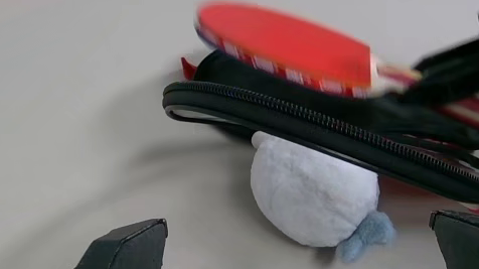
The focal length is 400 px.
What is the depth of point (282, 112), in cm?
13.8
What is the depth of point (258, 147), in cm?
22.8
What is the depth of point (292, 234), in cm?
20.6
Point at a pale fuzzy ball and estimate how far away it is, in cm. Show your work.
Pixel: (314, 196)
Opposite edges: (250, 176), (365, 218)
Apparent size = √((365 − 250)² + (218 − 176)²) = 122 px
Actual size ≈ 6.3 cm
Depth = focal length × actual size / apparent size = 400 × 6.3 / 122 = 20.7 cm
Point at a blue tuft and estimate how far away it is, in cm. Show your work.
Pixel: (374, 230)
Opposite edges: (338, 250), (391, 222)
Apparent size = √((391 − 338)² + (250 − 222)²) = 60 px
Actual size ≈ 2.9 cm
Depth = focal length × actual size / apparent size = 400 × 2.9 / 60 = 19.3 cm
